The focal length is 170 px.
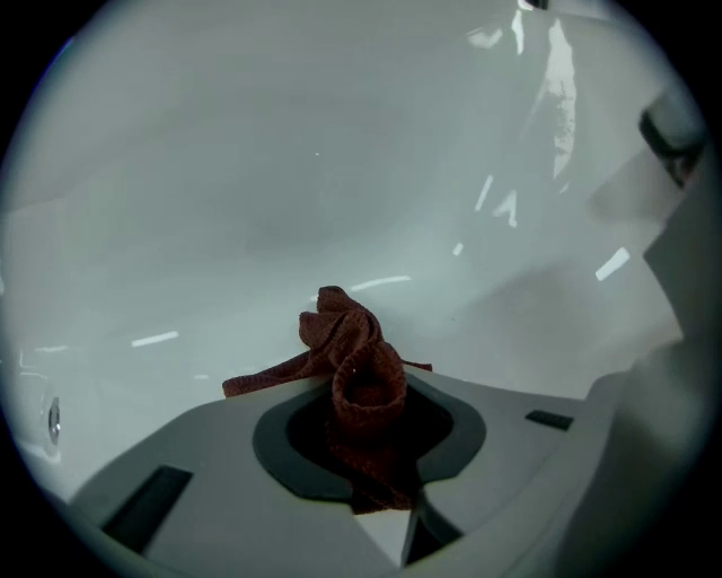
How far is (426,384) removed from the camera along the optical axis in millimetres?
76

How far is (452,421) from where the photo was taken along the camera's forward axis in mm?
51
